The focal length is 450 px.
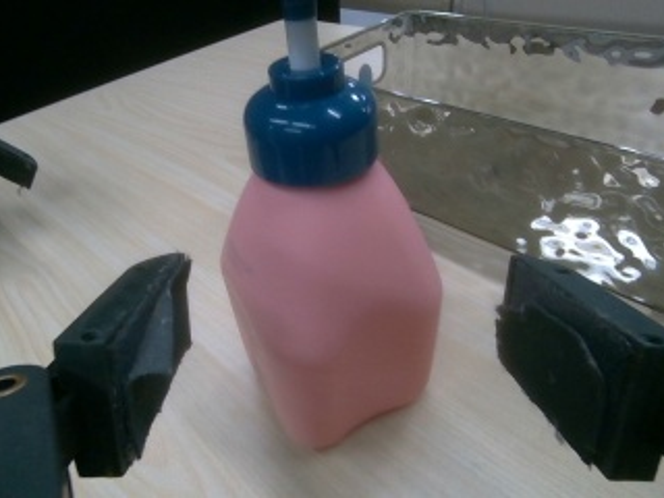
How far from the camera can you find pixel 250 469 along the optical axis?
7.00 inches

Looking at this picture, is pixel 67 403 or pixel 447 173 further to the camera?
pixel 447 173

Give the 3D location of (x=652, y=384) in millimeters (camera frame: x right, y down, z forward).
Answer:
(46, 19, 67)

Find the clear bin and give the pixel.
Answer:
[571,208]

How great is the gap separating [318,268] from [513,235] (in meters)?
0.162

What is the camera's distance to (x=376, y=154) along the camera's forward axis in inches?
5.11

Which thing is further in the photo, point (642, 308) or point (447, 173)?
point (447, 173)

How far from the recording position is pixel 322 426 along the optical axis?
6.54 inches

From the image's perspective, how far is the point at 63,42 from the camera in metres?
0.882

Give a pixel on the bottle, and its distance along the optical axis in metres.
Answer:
(330,312), 0.135 metres

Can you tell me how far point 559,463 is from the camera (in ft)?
0.572

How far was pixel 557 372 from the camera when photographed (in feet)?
0.266

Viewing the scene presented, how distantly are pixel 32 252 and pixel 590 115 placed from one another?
1.351 ft

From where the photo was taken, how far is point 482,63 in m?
0.374

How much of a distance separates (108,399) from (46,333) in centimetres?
21.7

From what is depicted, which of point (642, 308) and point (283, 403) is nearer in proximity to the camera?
point (283, 403)

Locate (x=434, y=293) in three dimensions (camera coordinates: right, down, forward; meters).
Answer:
(0.034, 0.015, 0.153)

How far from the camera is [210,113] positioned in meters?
0.449
